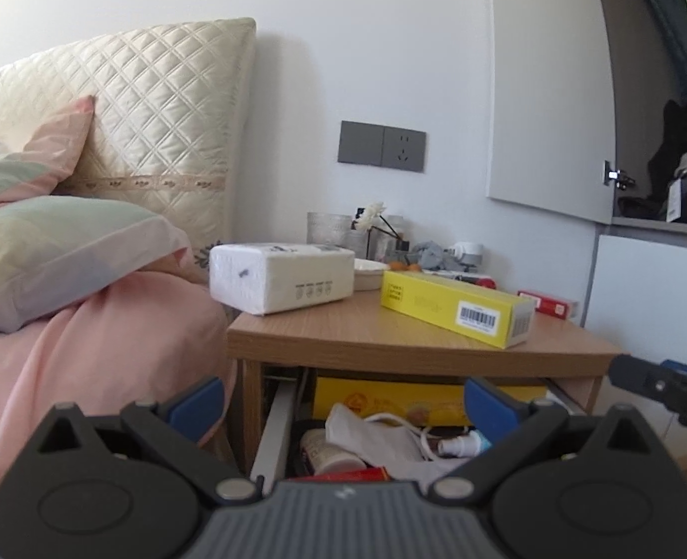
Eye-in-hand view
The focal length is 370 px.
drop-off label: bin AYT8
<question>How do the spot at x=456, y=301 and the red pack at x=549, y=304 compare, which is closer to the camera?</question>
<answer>the spot at x=456, y=301</answer>
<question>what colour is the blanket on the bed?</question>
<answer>light pink</answer>
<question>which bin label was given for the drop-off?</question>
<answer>the drop-off label is bin AYT8.</answer>
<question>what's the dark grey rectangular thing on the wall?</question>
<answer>it's a wall panel with a power socket and what looks like a switch.</answer>
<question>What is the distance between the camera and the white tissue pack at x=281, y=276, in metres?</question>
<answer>0.333 meters</answer>
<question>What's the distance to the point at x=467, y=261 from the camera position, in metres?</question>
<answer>0.696 meters</answer>
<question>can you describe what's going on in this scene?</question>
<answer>a robot gripper is facing a wooden nightstand next to a bed with a quilted cream headboard. the drawer is open and full of odds and ends, and there are packs and other small things on top. an open cabinet door is on the right.</answer>
